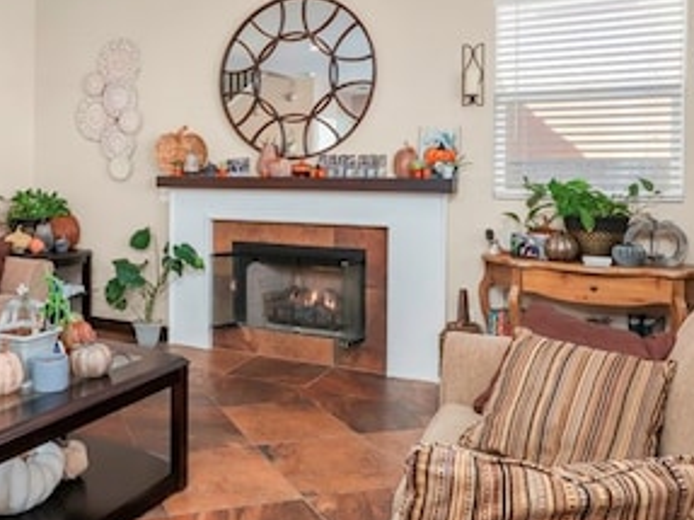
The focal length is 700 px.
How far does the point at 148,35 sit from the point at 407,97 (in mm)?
1899

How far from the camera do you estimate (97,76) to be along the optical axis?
4.86m

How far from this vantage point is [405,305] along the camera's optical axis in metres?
4.36

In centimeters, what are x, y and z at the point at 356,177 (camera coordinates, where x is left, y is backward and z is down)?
(-3, -430, -50)

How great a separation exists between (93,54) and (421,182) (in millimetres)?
2629

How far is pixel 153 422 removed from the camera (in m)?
3.30

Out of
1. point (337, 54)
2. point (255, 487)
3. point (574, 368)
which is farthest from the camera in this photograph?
point (337, 54)

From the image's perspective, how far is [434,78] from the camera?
4245 millimetres

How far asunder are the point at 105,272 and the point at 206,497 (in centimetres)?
287

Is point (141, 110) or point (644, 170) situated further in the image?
point (141, 110)

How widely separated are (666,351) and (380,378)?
219cm

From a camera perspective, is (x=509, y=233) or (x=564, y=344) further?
(x=509, y=233)

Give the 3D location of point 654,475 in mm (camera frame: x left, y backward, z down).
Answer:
(-422, -1194, 301)

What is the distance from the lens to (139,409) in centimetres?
344

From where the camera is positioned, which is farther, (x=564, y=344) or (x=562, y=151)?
(x=562, y=151)

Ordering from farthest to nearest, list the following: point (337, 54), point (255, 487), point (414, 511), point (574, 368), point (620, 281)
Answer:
point (337, 54)
point (620, 281)
point (255, 487)
point (574, 368)
point (414, 511)

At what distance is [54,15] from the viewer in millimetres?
4931

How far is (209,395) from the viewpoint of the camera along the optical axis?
3769mm

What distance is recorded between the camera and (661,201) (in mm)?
4009

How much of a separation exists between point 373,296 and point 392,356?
364 mm

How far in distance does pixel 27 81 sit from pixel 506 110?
3.46 metres

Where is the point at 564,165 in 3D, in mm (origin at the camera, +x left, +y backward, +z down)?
(-1118, -4116, -533)

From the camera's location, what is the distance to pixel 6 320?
2232 mm
